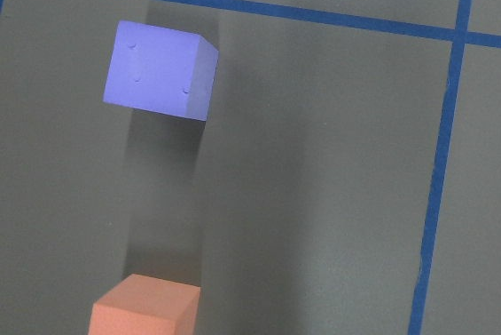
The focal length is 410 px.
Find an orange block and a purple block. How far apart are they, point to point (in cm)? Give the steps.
Orange block: pixel (143, 306), depth ≈ 30.0 cm
Purple block: pixel (162, 67), depth ≈ 28.9 cm
Gap across the image ≈ 17.4 cm
Depth gap = 30.0 − 28.9 = 1.1 cm
Total distance = √(gap across the image² + depth gap²) = √(17.4² + 1.1²) = 17.4 cm
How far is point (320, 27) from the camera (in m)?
0.361
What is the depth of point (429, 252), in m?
0.341
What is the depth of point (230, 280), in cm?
35.4
